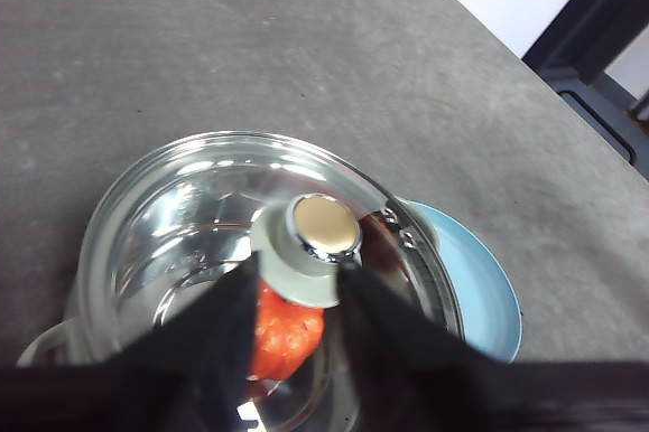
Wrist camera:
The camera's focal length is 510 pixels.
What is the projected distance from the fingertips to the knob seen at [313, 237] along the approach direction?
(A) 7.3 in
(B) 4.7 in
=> (B)
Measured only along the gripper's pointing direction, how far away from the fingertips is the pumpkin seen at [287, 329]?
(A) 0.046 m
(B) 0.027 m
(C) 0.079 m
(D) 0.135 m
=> (D)
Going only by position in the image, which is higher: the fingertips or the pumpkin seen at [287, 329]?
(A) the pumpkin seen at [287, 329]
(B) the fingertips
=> (B)
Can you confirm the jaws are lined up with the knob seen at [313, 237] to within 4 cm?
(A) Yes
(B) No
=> (B)
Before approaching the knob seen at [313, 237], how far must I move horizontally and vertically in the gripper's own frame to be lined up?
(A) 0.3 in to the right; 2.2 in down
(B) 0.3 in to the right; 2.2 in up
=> (A)
